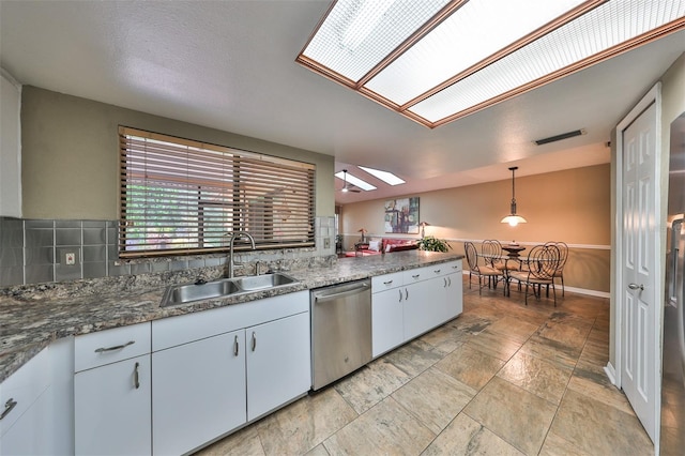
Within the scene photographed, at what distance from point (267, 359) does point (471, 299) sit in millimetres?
3791

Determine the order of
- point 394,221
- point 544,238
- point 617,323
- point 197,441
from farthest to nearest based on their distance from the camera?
point 394,221 > point 544,238 > point 617,323 > point 197,441

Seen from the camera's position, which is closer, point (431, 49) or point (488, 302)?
point (431, 49)

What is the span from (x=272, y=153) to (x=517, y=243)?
17.9 feet

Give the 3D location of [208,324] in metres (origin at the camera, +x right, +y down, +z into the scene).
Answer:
(-0.79, 0.57, 1.35)

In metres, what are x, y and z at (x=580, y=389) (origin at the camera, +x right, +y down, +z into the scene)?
(1.88, 1.27, 1.82)

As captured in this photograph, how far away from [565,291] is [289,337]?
5.51 m

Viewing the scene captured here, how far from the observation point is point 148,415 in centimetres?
119

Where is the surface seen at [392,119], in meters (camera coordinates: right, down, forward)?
(0.43, -0.93, 1.97)

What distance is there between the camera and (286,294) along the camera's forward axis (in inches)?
64.7

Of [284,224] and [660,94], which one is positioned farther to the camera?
[284,224]

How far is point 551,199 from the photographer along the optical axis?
467 cm

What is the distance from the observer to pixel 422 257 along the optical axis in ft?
9.93

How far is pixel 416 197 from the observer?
7.17 m

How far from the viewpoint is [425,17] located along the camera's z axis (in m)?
1.05

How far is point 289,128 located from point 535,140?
256cm

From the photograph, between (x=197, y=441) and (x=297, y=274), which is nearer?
(x=197, y=441)

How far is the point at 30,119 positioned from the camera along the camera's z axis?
4.72 ft

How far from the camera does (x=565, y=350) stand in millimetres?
2379

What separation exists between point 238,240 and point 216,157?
78 cm

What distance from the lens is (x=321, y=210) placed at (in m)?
2.82

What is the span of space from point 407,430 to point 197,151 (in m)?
2.63

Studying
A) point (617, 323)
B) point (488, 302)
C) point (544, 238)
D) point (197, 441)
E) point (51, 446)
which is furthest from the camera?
point (544, 238)
